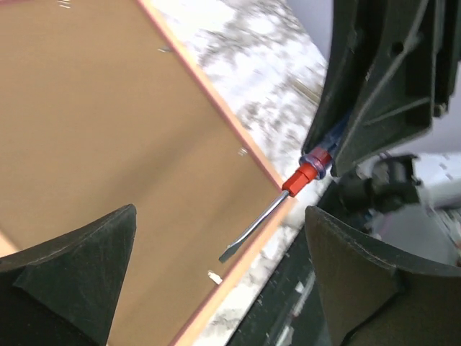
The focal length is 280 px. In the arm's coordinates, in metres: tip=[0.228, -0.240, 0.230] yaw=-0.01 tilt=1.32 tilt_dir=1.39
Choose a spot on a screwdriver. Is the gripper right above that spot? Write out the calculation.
Screwdriver: at (314, 162)
Spot straight below the gripper: (125, 254)
Gap right in the image ≈ 0.062 m
Gap up in the image ≈ 0.040 m
Image right, in the arm's axes = (cos(yaw), sin(yaw)) = (cos(-0.01), sin(-0.01)) = (1.000, -0.010)
Image up, in the arm's axes = (-sin(yaw), cos(yaw)) = (0.010, 1.000)
Move = gap right × image right + gap up × image up = 0.062 × (1.000, -0.010) + 0.040 × (0.010, 1.000) = (0.062, 0.039) m
Goal = tip + move = (0.228, -0.240) + (0.062, 0.039) = (0.290, -0.201) m
Distance to move = √(0.062² + 0.039²) = 0.073 m
Lined up (within 0.02 m)? 0.073 ≥ 0.02, so no
